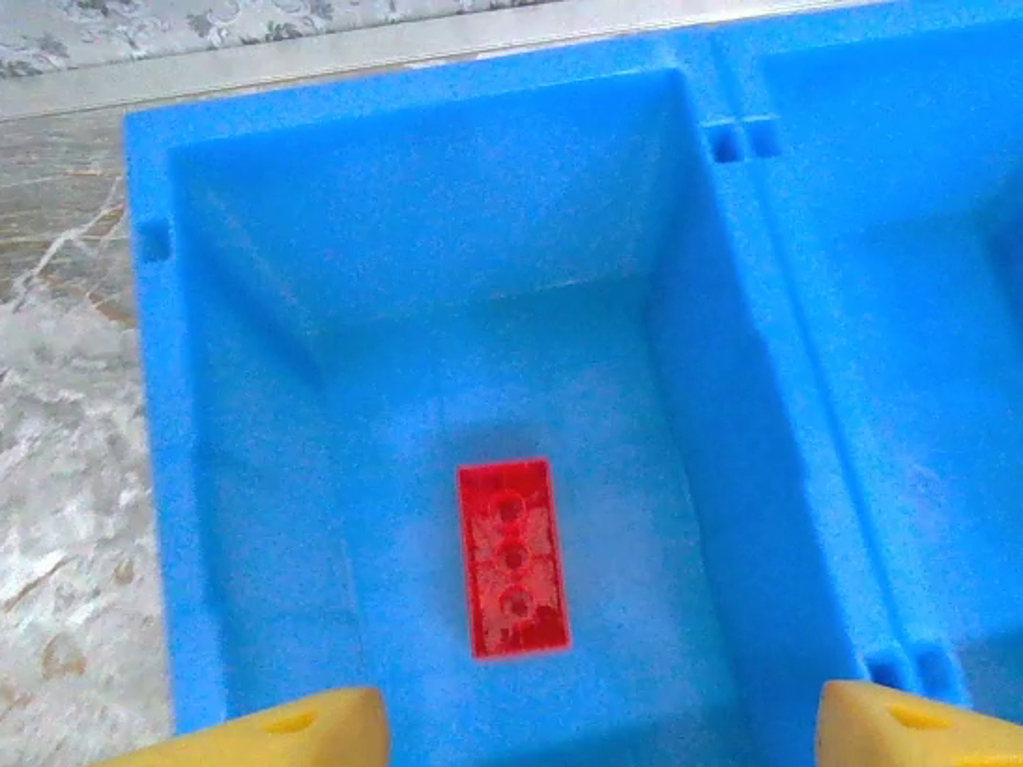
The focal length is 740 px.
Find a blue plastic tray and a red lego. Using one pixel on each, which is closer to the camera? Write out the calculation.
Blue plastic tray: pixel (814, 290), depth ≈ 17.7 cm
Red lego: pixel (507, 506), depth ≈ 25.2 cm
Depths: 17.7 < 25.2
Answer: blue plastic tray
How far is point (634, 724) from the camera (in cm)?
25.4
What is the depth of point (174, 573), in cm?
15.4
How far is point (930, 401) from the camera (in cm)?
29.0
